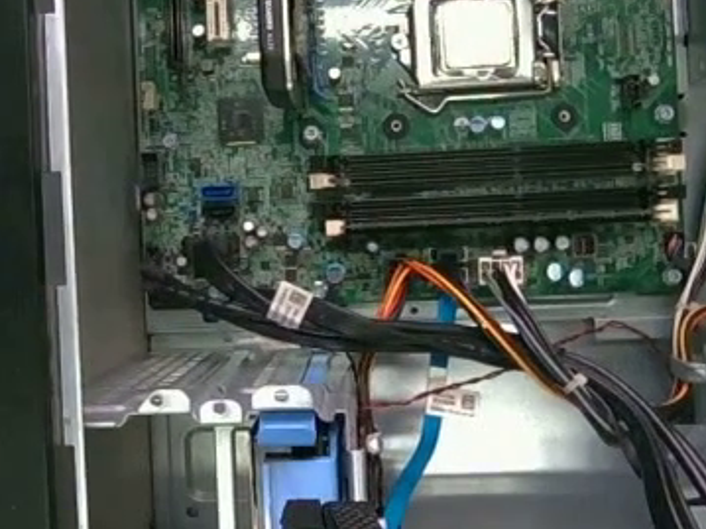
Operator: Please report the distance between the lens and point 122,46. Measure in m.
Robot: 0.343 m.
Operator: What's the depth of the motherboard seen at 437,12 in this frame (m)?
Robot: 0.354 m.
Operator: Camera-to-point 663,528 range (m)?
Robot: 0.267 m.
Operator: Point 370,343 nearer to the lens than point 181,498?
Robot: Yes.
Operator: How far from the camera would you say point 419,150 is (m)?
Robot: 0.359 m.
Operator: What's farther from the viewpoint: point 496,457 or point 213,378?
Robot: Point 496,457.
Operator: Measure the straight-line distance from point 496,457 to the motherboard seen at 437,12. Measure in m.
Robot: 0.210 m.
